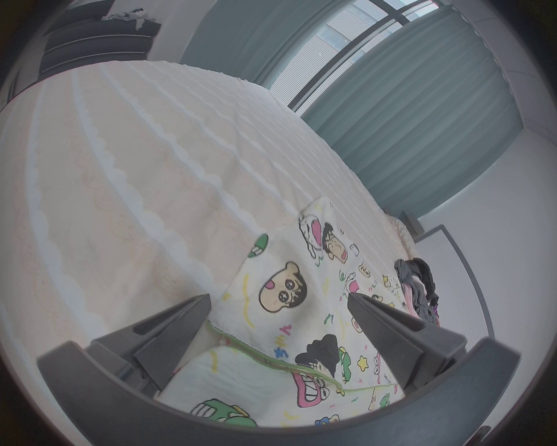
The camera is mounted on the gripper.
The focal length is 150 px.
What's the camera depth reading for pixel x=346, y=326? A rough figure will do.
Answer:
about 16 centimetres
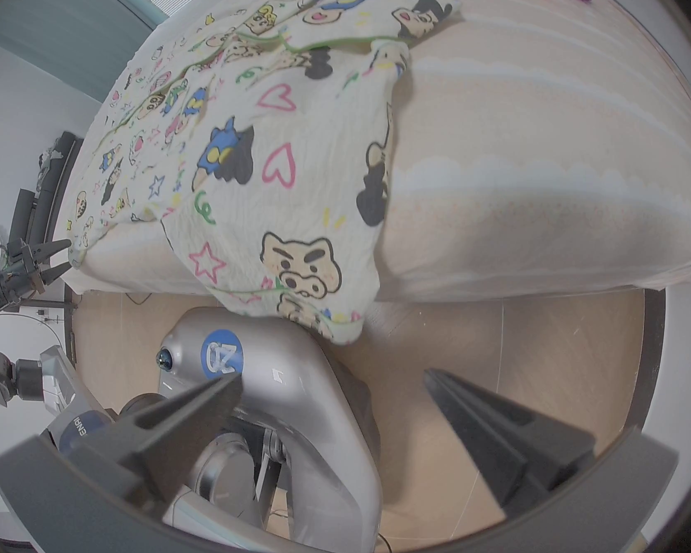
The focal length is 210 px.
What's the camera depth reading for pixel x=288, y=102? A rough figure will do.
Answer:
about 9 centimetres
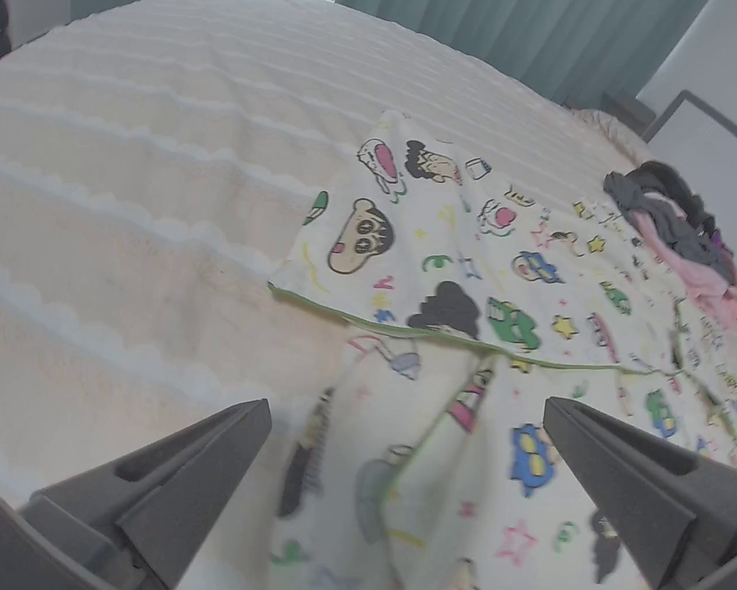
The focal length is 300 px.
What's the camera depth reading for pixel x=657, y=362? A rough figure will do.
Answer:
about 22 centimetres
